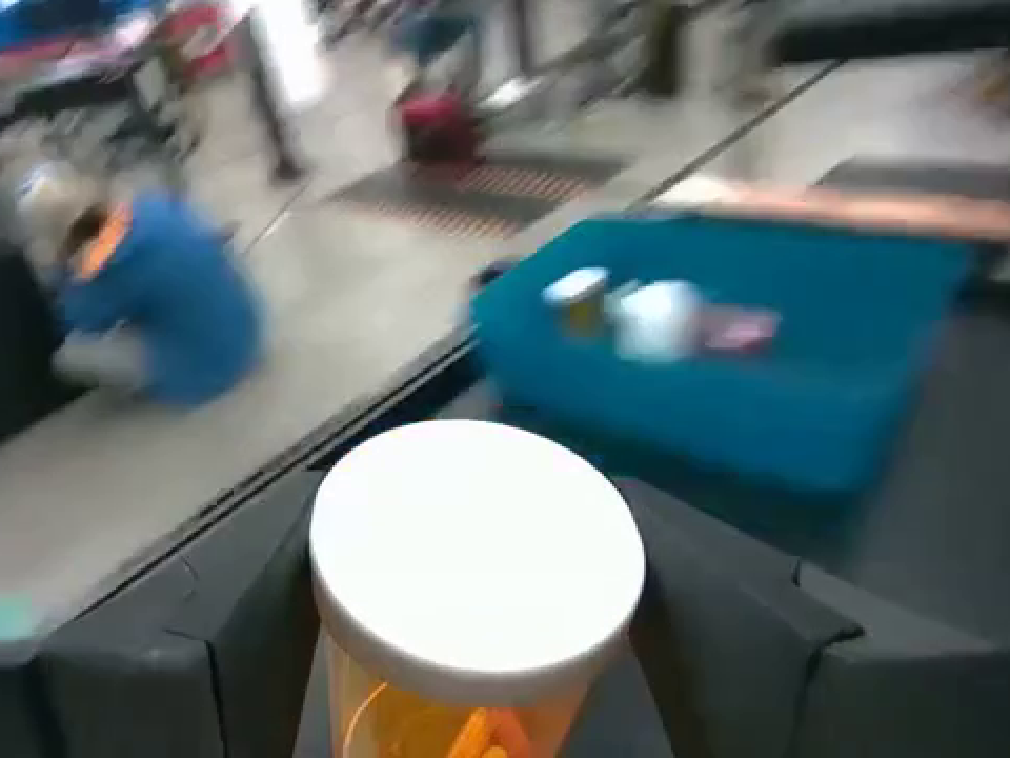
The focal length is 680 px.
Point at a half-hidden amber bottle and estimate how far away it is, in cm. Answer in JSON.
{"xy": [474, 582], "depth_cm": 8.1}
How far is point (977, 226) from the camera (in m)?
0.537
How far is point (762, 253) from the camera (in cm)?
48.1
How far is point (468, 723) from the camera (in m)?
0.082
